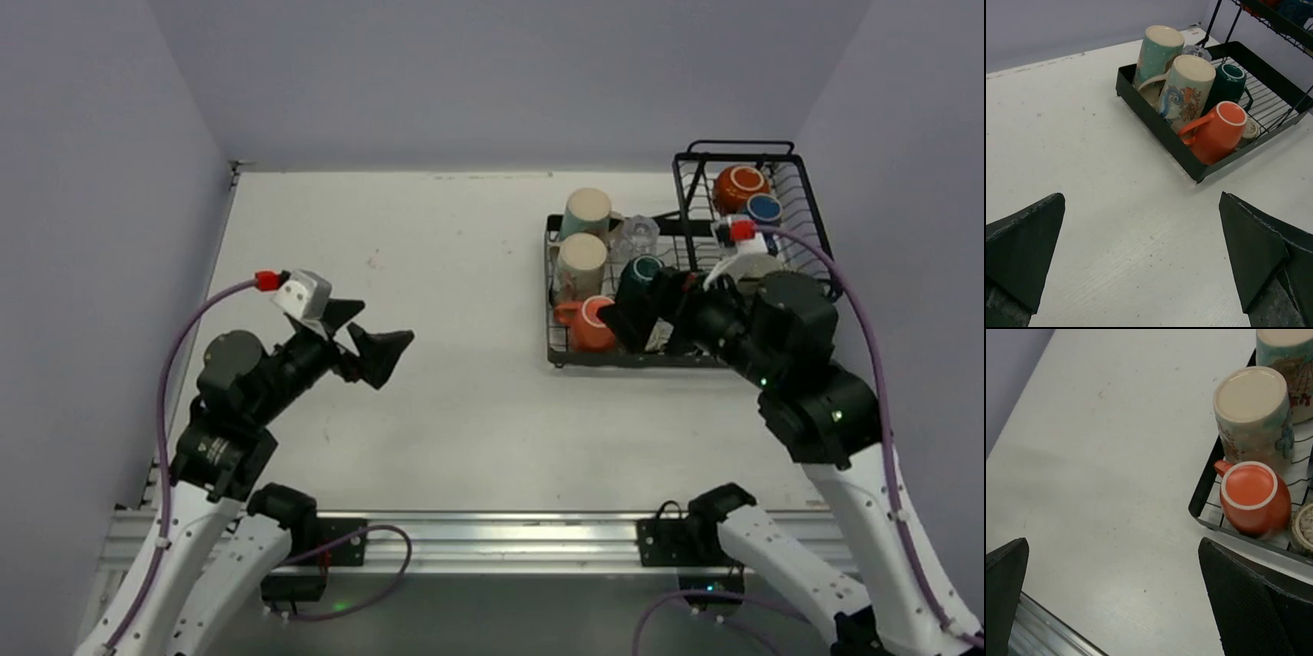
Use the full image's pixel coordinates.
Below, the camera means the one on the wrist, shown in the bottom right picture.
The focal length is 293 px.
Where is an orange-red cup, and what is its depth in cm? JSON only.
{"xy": [1253, 498], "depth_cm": 30.7}
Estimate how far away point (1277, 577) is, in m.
0.085
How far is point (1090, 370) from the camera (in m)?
0.704
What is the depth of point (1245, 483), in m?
0.314
